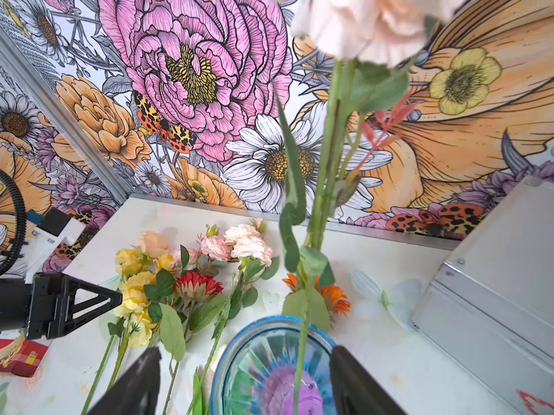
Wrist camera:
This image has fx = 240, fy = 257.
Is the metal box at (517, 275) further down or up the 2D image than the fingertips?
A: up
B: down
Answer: A: up
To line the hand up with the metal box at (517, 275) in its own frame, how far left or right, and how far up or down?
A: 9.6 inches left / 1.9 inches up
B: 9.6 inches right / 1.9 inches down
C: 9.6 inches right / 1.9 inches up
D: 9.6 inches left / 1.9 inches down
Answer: B: 9.6 inches right / 1.9 inches down
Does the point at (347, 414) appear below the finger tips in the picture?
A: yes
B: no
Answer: A: yes
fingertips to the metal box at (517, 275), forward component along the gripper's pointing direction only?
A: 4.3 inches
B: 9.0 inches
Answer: A: 4.3 inches
